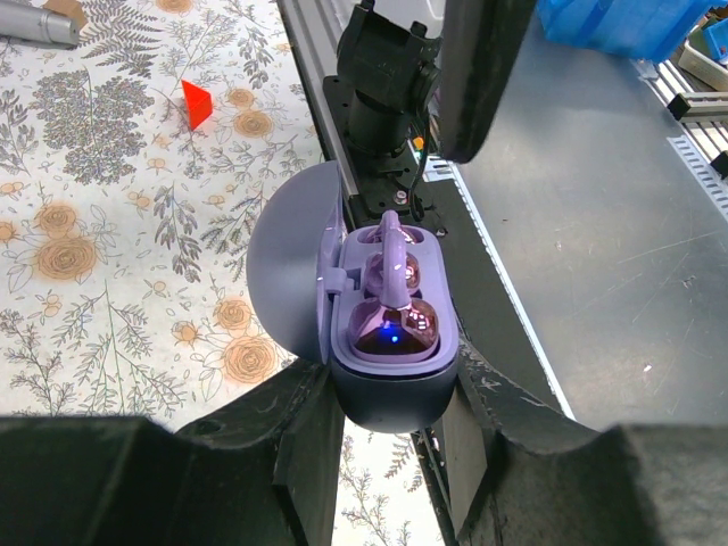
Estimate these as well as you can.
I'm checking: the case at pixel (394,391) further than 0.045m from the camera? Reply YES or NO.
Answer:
YES
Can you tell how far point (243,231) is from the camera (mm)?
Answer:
453mm
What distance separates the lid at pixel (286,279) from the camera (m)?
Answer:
0.098m
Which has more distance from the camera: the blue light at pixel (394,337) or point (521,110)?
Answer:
Point (521,110)
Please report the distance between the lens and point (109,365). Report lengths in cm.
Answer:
37.4cm
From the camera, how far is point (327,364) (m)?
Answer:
0.100m
